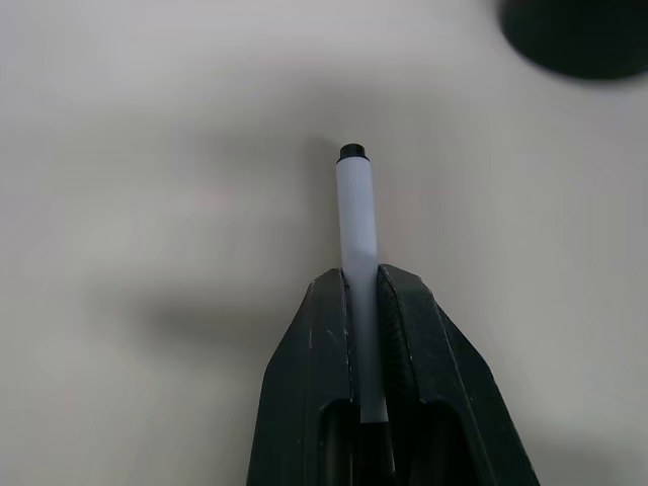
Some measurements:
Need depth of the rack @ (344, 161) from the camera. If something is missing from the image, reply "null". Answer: null
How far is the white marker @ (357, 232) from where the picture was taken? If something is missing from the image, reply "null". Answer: About 9.3 cm from the camera.
